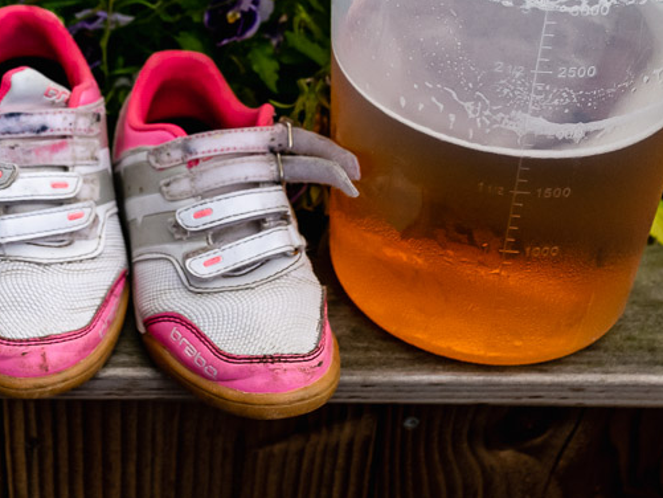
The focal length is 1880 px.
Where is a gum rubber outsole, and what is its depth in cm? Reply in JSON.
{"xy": [250, 398], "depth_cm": 67.9}
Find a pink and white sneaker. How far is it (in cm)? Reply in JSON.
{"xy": [33, 209], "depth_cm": 71.1}
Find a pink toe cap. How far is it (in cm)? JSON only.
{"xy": [241, 364], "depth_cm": 67.9}
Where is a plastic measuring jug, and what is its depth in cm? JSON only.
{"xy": [536, 21], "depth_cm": 65.1}
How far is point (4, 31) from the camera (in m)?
0.756
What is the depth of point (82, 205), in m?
0.714
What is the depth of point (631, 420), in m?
0.749
